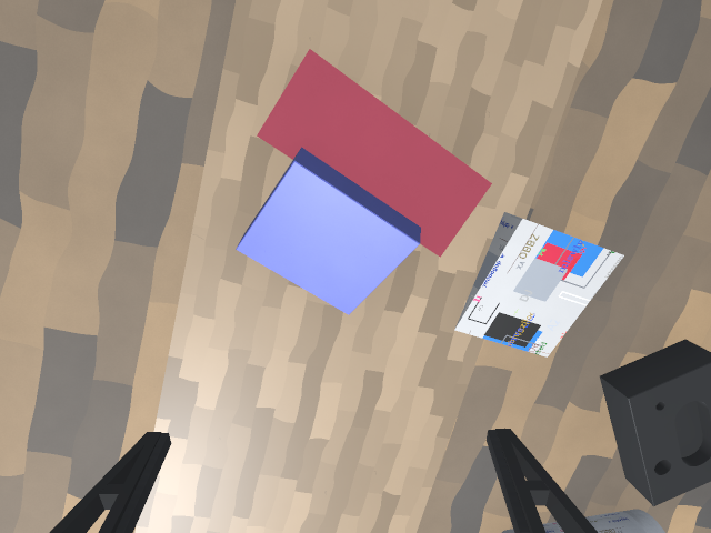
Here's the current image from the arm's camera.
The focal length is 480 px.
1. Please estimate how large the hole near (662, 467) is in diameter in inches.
0.6
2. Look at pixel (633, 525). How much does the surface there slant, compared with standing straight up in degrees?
2
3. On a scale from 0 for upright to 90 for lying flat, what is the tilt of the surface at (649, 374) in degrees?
0
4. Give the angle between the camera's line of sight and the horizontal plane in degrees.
72
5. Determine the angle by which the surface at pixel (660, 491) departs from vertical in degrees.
90
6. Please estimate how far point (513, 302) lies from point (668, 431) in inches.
6.3
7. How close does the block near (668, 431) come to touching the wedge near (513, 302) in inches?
2.0
